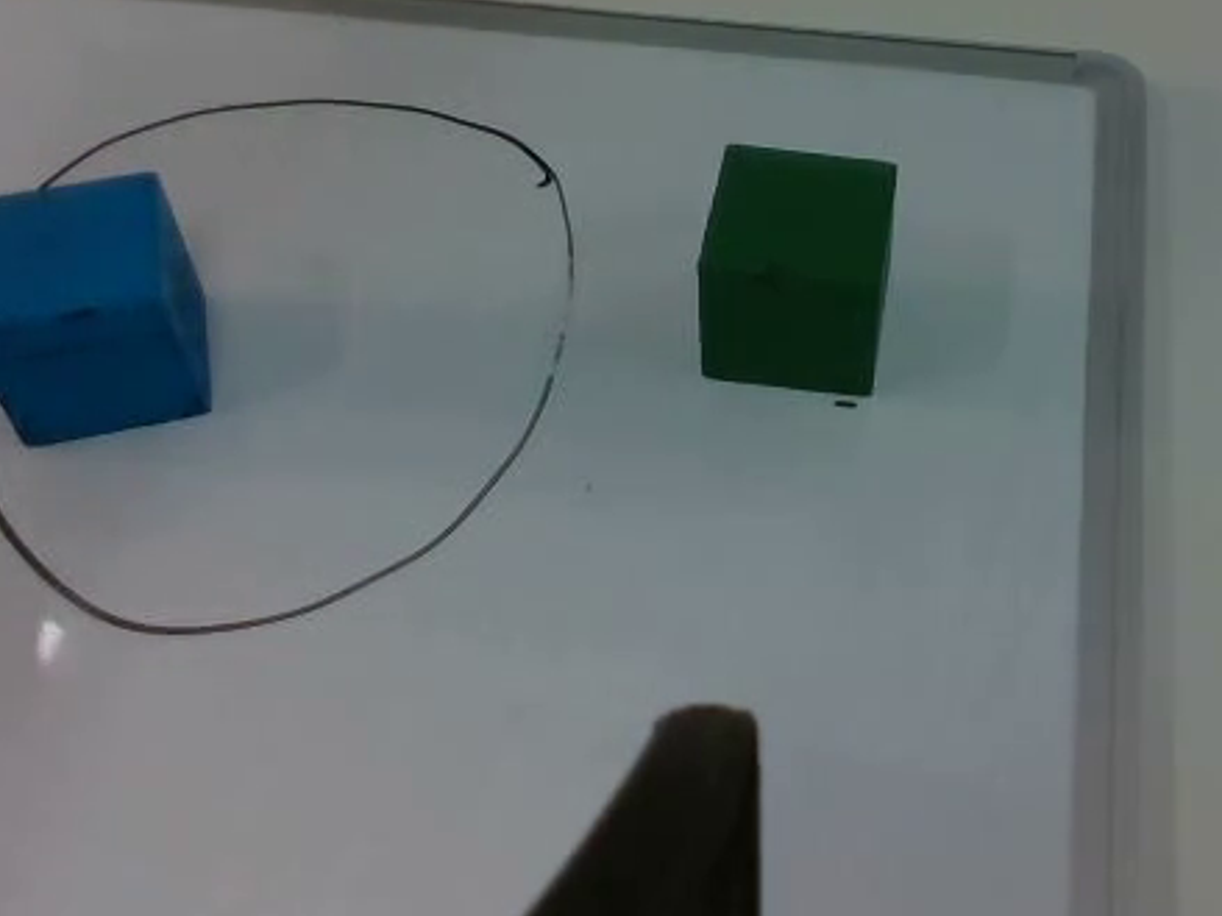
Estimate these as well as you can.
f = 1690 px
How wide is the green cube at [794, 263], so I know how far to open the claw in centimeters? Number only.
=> 5.0
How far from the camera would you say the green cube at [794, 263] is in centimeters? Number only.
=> 44.7
